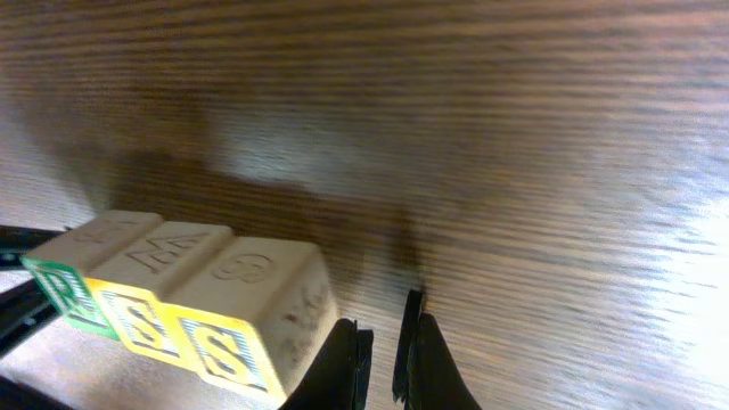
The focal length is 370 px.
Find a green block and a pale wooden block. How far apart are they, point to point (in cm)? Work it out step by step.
Green block: pixel (59, 279), depth: about 10.9 cm
Pale wooden block: pixel (254, 306), depth: about 8.5 cm
Difference across the image: about 6.5 cm
Depth difference = 10.9 - 8.5 = 2.4 cm
Distance = sqrt(difference across the image^2 + depth difference^2) = sqrt(6.5^2 + 2.4^2) = 6.9 cm
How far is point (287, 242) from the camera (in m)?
0.107
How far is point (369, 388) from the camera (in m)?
0.128
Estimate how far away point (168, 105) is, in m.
0.101
